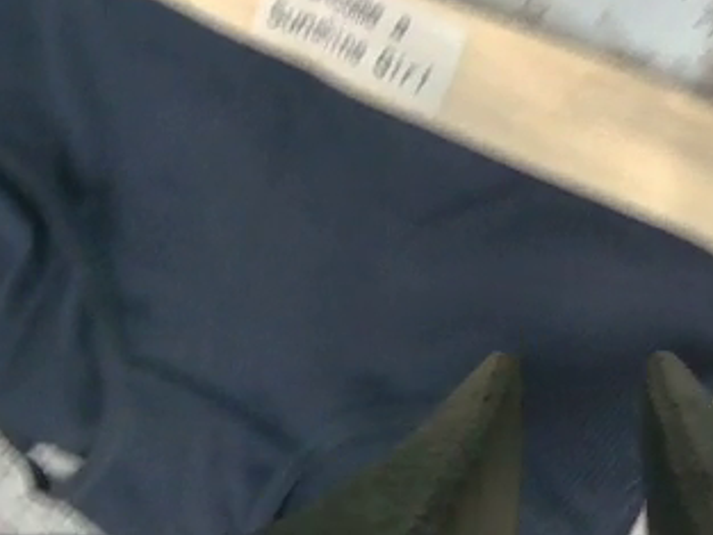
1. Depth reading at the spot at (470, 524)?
Its depth is about 8.4 cm.
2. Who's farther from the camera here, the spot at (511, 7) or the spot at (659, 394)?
The farther one is the spot at (511, 7).
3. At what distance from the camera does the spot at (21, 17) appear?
Close to 35.3 cm.
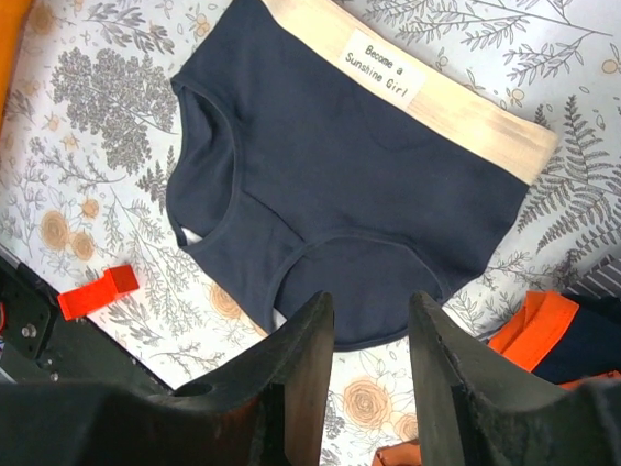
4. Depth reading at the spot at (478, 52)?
Its depth is about 30.9 cm.
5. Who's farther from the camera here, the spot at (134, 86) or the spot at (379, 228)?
The farther one is the spot at (134, 86).
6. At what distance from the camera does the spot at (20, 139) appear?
Close to 52.6 cm.
